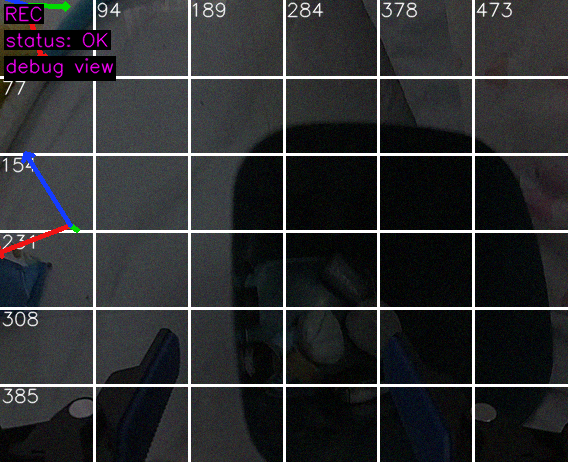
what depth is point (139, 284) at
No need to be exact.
approx. 18 inches
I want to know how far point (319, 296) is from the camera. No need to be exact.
approx. 19 inches
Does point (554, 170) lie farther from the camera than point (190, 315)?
nope
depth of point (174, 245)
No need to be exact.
approx. 19 inches
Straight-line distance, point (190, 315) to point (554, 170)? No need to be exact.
approx. 17 inches
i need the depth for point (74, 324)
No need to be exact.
approx. 17 inches
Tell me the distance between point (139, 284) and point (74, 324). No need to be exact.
approx. 4 inches
